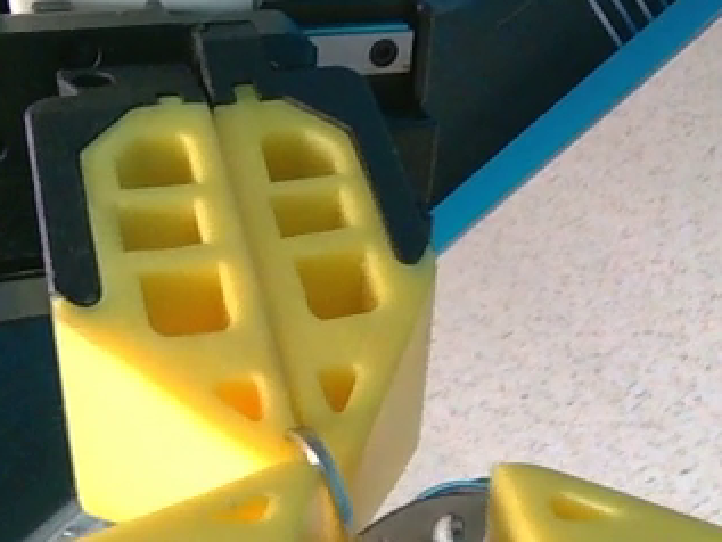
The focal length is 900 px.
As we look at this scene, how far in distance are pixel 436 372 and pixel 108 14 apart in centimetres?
51.7

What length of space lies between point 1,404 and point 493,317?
43.0 centimetres

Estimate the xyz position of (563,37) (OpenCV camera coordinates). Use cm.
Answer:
(18.0, -20.7, 77.0)

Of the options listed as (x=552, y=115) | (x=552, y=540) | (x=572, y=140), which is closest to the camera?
(x=552, y=540)

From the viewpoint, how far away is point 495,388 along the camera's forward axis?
0.59m

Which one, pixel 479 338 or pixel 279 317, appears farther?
pixel 479 338

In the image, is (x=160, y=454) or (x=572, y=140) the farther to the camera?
(x=572, y=140)

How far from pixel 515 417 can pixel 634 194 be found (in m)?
0.19

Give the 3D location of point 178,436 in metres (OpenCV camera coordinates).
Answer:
(-0.021, 0.019, 0.108)

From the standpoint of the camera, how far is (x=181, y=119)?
0.13 m

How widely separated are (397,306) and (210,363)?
0.085 ft

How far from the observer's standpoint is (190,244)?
0.404ft

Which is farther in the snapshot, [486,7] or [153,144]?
[486,7]

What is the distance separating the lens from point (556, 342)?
58.4 cm

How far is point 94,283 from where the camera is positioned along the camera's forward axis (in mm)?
112

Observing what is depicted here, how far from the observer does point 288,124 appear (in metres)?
0.13

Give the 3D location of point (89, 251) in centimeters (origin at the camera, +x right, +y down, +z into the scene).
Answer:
(-3.4, -0.3, 11.5)

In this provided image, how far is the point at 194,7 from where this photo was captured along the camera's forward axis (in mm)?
161

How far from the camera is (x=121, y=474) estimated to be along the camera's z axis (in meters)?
0.12

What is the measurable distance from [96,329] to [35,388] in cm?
72.3

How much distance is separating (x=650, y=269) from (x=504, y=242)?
14.0 centimetres

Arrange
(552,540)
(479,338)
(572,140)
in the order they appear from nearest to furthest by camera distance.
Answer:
(552,540)
(479,338)
(572,140)

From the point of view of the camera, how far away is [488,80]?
770 mm
